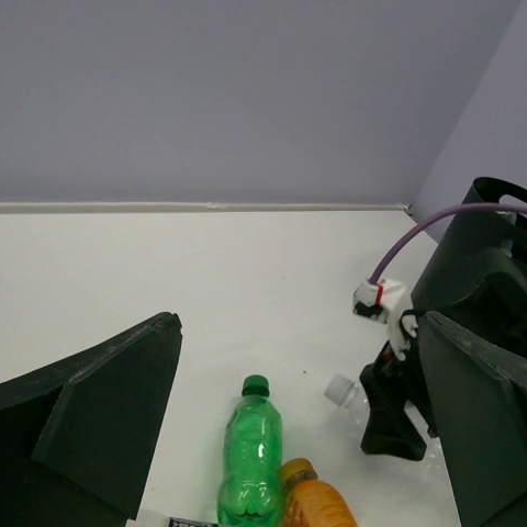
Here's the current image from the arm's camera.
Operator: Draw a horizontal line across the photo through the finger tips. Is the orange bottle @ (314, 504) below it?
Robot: Yes.
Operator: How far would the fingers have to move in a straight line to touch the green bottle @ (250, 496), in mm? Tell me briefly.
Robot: 307 millimeters, roughly.
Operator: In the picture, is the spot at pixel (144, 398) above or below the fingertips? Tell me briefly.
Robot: The spot at pixel (144, 398) appears below the fingertips in the picture.
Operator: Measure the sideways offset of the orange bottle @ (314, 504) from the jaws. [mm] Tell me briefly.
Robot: Estimate: 4 millimeters right.
